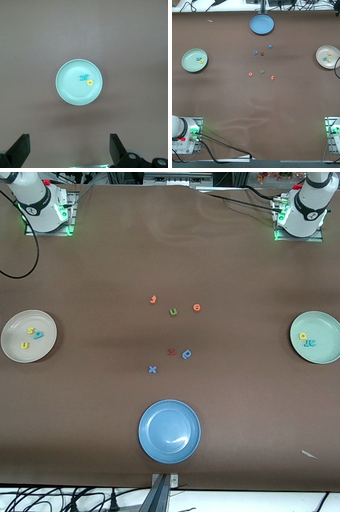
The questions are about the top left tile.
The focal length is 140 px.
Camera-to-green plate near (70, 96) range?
Roughly 60.1 cm from the viewpoint.
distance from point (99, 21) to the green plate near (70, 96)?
It's about 34.1 cm.
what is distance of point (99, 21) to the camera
I'd say 57.0 cm.
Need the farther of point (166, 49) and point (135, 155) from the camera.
Point (166, 49) is further.
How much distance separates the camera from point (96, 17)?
That's 56.7 cm.
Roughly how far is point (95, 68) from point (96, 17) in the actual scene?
My estimate is 21.4 cm.
